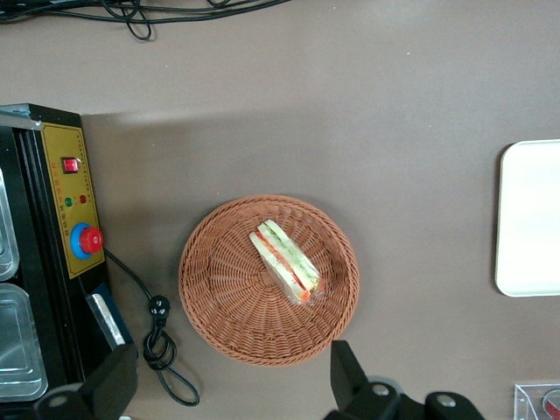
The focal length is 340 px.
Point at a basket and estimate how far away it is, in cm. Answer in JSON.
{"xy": [227, 297], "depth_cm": 60.0}
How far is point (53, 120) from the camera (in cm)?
49.5
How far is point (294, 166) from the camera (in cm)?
57.4
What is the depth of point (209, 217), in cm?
54.0
